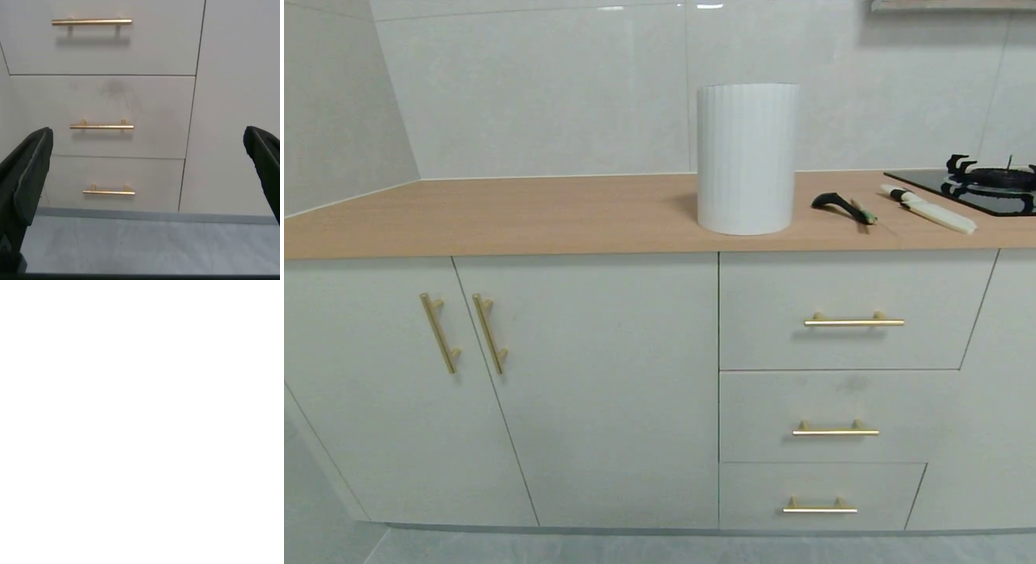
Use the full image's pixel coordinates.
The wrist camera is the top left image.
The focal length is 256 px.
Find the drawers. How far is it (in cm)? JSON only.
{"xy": [105, 101], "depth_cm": 58.7}
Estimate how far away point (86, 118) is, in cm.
61.9
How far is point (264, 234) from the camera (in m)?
0.796
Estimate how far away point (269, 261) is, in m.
0.742
